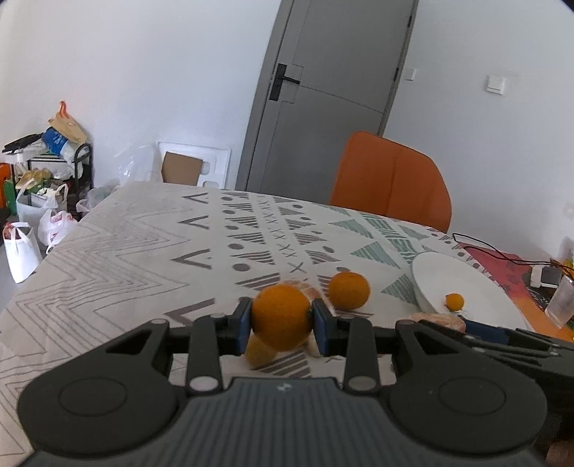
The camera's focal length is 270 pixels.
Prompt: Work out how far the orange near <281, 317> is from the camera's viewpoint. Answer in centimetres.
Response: 12.5 cm

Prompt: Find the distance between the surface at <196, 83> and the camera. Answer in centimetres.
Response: 132.9 cm

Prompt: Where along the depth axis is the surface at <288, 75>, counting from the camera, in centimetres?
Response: 140.3 cm

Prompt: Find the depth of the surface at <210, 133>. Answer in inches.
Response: 58.9 in

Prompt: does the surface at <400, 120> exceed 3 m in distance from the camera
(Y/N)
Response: N

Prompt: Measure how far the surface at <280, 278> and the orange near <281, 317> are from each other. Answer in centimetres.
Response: 15.5 cm

